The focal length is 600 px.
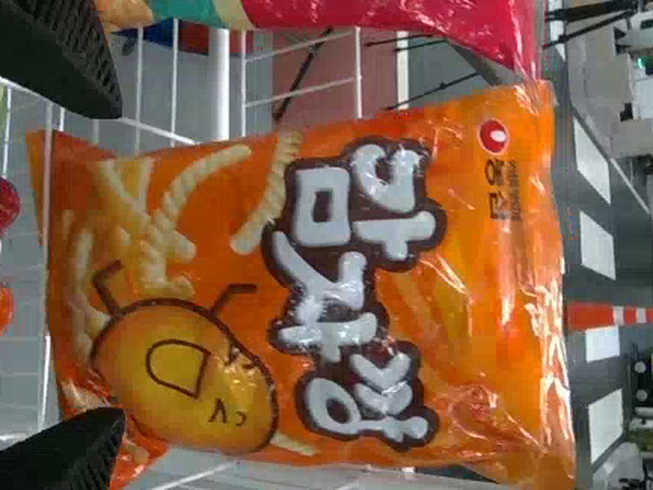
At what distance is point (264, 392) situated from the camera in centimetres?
24.0

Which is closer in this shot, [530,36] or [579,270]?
[530,36]

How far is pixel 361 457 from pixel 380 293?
77mm

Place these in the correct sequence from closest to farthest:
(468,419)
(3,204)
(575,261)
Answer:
(468,419), (3,204), (575,261)

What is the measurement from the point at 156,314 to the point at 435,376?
0.111m

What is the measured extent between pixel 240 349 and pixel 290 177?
0.229 feet

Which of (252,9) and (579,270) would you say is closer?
(252,9)

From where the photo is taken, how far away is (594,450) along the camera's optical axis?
15.628 ft

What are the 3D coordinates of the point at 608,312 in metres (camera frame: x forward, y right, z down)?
(4.561, 2.228, 0.538)

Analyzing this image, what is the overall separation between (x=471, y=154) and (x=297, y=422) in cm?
12.9

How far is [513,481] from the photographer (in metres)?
0.232

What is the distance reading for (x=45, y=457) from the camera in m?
0.130

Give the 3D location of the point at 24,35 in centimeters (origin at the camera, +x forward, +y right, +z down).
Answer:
(12.1, -6.0, -4.2)

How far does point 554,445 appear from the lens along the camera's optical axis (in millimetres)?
223

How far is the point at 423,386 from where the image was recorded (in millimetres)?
227

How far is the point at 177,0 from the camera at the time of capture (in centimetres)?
26.5

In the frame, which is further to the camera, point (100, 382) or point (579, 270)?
point (579, 270)

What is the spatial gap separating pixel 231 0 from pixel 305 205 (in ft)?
0.326

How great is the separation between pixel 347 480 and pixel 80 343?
133mm

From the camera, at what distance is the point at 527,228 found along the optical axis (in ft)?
0.761

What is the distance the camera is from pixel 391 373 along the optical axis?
0.229 meters

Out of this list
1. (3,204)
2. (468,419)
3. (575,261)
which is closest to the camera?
(468,419)

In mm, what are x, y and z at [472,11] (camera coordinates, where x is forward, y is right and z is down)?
(248, 61, -98)
